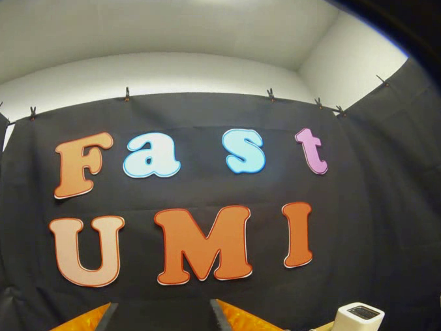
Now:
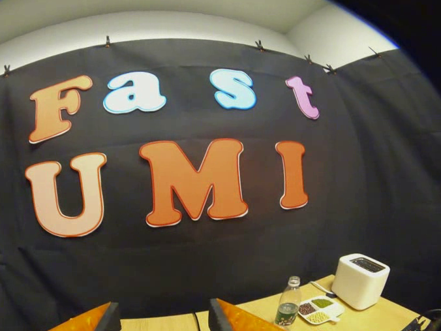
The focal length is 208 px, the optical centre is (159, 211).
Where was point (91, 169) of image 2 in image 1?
[110, 230]
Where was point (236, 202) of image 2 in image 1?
[241, 265]
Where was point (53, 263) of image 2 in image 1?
[69, 306]
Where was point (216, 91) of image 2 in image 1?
[228, 154]
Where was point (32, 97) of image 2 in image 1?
[58, 150]
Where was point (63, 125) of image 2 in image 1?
[86, 184]
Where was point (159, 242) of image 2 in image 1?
[168, 297]
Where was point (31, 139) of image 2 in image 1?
[56, 194]
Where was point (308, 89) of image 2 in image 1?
[317, 141]
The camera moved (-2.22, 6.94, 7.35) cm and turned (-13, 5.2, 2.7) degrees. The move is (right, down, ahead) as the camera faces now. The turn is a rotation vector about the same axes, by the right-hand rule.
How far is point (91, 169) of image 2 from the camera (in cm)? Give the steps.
Match in image 1: (110, 230)
Lens distortion: too large to triangulate
Estimated depth: about 62.0 cm
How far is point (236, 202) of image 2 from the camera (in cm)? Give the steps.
Match in image 1: (241, 265)
Lens distortion: too large to triangulate
Estimated depth: about 64.1 cm
